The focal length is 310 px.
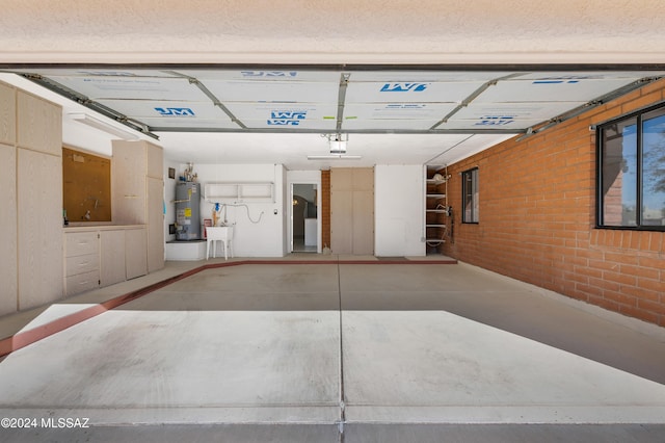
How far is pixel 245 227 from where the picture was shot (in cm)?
839

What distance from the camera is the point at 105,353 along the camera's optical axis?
2.50m

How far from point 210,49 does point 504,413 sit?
8.33 feet

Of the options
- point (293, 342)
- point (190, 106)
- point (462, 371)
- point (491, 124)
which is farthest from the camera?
point (491, 124)

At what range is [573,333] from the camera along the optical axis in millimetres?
2941

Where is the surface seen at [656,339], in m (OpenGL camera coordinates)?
(2.92, -1.07, -2.79)

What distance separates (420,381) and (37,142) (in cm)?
473

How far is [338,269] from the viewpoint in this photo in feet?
21.5

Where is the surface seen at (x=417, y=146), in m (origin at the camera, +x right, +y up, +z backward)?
(1.70, 1.51, -6.20)

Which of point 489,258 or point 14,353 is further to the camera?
point 489,258

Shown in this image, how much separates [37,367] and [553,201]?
569 centimetres

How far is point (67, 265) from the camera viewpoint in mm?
4000

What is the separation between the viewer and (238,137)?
18.4 feet

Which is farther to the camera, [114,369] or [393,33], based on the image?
[114,369]

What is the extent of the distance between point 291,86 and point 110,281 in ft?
13.5

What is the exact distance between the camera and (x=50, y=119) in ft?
12.3

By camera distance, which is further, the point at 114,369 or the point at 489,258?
the point at 489,258

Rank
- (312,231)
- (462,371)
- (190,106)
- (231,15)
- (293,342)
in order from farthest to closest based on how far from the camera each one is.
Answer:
(312,231) → (190,106) → (293,342) → (462,371) → (231,15)

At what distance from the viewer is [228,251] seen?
26.9 ft

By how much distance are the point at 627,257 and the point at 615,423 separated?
227 cm

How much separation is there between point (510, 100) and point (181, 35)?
3.58 m

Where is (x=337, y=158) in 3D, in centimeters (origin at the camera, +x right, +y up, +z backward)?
(11, 152, -745)

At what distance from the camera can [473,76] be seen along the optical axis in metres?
2.85
